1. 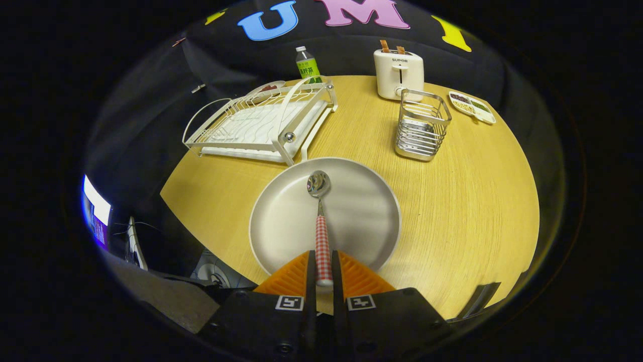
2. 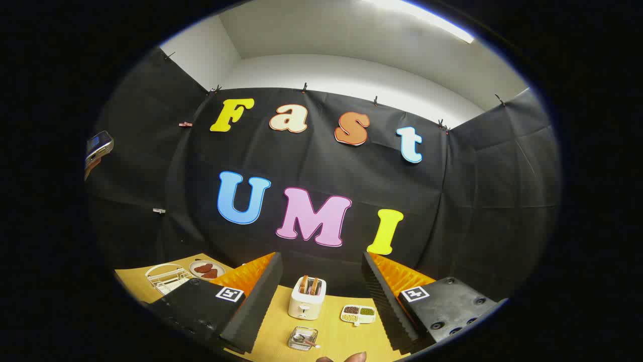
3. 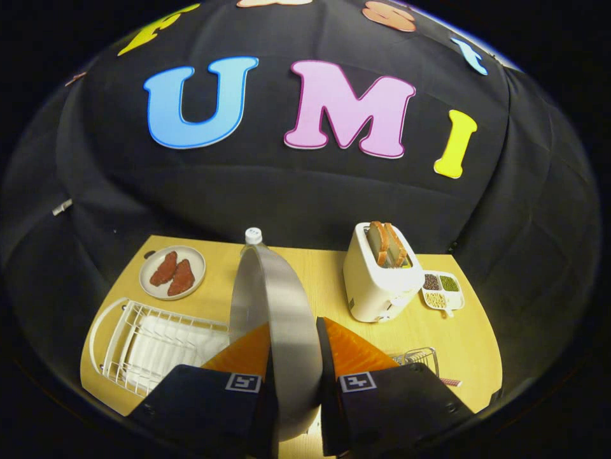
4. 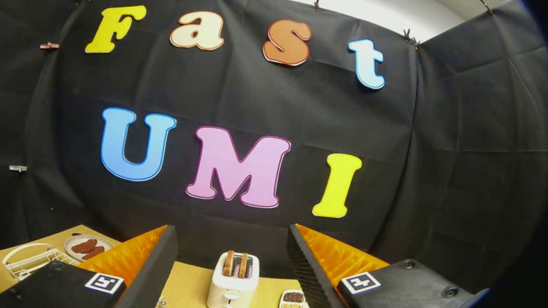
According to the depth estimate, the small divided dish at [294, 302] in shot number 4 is 560 millimeters from the camera.
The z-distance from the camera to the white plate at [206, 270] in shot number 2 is 574 millimeters.
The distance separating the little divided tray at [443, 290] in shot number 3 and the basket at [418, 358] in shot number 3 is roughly 253 millimeters.
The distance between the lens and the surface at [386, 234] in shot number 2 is 826 millimeters.
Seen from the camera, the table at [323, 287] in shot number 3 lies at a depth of 494 millimeters.
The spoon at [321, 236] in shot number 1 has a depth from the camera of 156 millimeters.
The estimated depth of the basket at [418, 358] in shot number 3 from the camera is 290 millimeters.
